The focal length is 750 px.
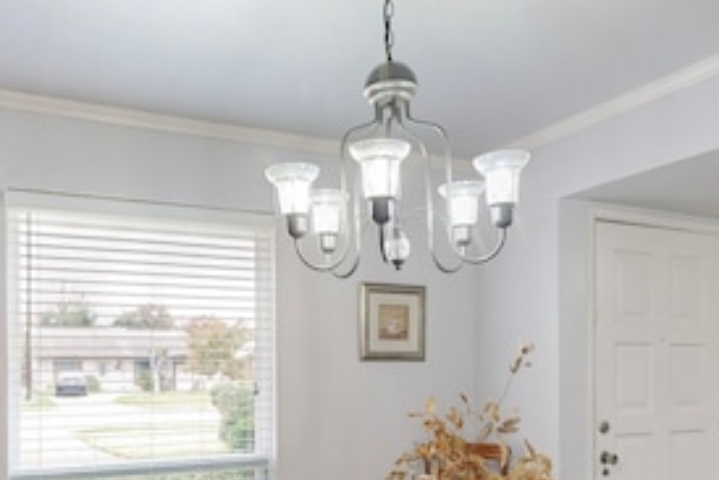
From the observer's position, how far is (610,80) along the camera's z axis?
3.08m

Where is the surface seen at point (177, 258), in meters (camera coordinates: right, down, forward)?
(-0.80, 0.09, 3.27)

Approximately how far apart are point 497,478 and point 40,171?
7.44 feet

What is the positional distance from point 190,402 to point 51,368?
1.96 feet

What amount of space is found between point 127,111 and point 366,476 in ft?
6.48

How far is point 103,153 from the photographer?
3.18 meters

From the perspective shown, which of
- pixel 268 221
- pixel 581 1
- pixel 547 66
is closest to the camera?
pixel 581 1

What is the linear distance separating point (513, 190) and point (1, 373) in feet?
6.89

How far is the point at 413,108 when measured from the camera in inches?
131

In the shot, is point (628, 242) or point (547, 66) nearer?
point (547, 66)

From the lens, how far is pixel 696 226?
160 inches

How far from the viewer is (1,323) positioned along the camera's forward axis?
286 cm

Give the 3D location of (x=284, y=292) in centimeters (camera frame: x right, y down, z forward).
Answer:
(-35, 25, 347)

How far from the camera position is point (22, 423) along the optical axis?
286 cm

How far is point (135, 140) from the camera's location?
10.7ft

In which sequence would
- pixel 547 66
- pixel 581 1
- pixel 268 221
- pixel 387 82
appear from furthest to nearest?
pixel 268 221 → pixel 547 66 → pixel 581 1 → pixel 387 82

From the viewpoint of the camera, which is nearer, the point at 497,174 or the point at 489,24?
the point at 497,174

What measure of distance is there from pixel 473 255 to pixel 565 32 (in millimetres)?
1524

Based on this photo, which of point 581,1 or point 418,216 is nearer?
point 581,1

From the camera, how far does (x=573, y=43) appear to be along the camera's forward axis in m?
2.74

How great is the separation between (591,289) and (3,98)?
8.82 ft

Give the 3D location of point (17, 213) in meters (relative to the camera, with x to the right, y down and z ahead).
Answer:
(-1.37, -0.10, 2.99)

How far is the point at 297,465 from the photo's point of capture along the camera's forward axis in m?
3.37
